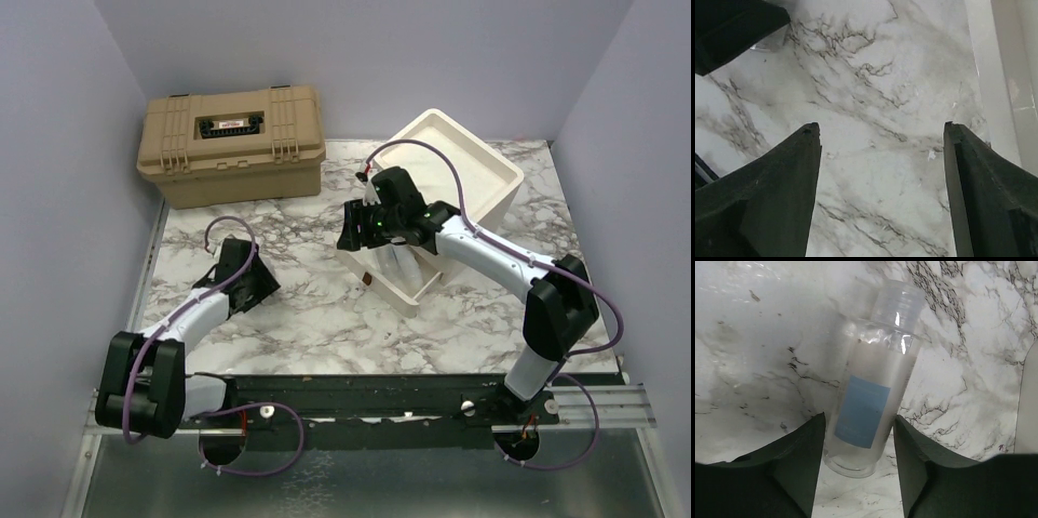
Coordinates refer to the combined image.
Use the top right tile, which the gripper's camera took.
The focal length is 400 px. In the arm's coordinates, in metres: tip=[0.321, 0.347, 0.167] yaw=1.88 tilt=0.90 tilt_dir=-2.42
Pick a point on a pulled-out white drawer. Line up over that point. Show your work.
Pulled-out white drawer: pixel (992, 48)
Going straight down, the gripper lands at: (988, 94)
Offset right in the picture ~ 0.023 m
Offset up in the picture ~ 0.032 m
Picture right, in the arm's axes = (cos(yaw), sin(yaw)) = (cos(1.88), sin(1.88)) = (-0.304, 0.953)
Picture up, in the arm's axes = (-sin(yaw), cos(yaw)) = (-0.953, -0.304)
Move = offset right * picture right + offset up * picture up = 0.023 * (-0.304, 0.953) + 0.032 * (-0.953, -0.304) = (-0.037, 0.012) m
Goal = tip + move = (0.321, 0.347) + (-0.037, 0.012) = (0.284, 0.359) m
Distance to move = sqrt((-0.037)**2 + 0.012**2) = 0.039 m
Lined up before moving (within 0.02 m)? 0.039 >= 0.02, so no
